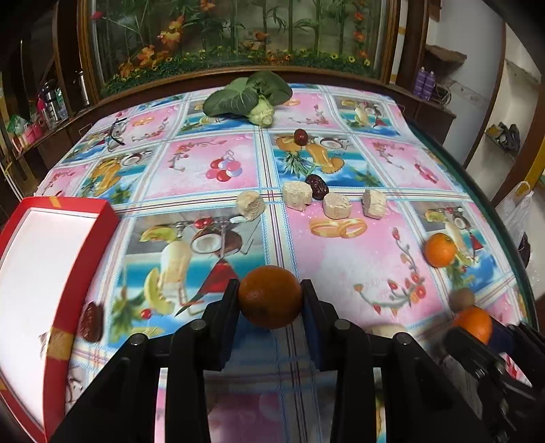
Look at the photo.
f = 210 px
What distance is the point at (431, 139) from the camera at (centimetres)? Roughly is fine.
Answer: ~31 centimetres
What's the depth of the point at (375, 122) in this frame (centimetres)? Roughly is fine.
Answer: ~33 centimetres
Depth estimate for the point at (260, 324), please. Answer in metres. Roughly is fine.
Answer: ~0.10 metres
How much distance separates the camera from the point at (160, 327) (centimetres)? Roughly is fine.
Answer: ~11 centimetres
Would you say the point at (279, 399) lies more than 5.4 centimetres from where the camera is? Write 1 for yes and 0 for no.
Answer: 1
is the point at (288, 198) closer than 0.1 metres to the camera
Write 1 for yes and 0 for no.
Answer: 0
